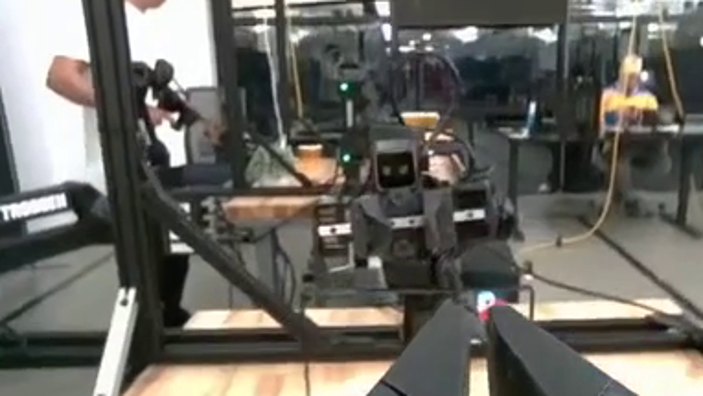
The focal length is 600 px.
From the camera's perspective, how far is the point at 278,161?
1906mm

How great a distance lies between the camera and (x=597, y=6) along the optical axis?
13.685 ft

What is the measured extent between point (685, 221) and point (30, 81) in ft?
14.246

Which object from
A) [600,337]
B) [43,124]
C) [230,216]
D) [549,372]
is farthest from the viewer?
[43,124]

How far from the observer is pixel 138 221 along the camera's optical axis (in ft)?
2.493

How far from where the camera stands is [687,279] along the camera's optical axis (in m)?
3.180

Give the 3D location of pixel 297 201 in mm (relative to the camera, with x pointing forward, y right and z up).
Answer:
(1741, -148, -12)

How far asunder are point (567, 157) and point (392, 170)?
13.089 ft

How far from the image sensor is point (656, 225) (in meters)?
4.297

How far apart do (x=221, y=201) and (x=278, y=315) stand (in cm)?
104.4

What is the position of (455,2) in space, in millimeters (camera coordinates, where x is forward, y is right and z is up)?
(4109, 720, 1328)

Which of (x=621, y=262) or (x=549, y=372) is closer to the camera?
(x=549, y=372)

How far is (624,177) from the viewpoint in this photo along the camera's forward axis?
4.314 metres

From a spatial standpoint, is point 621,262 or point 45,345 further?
point 621,262

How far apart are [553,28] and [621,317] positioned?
378.0cm

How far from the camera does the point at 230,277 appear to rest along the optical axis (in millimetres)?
763

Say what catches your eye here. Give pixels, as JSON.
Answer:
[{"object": "person", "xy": [144, 21]}]

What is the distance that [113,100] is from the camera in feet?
2.394
